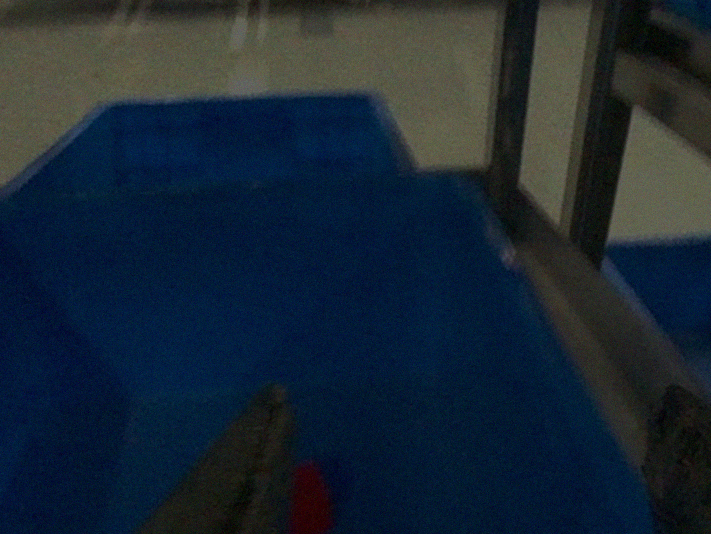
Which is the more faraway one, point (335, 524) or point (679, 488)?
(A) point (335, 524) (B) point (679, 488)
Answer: A
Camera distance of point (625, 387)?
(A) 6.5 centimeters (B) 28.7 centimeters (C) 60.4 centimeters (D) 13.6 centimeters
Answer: C
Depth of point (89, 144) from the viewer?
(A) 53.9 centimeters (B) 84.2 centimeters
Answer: B
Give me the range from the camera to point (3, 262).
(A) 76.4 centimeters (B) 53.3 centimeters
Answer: B
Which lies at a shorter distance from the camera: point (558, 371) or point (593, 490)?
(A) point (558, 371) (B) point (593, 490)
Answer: B
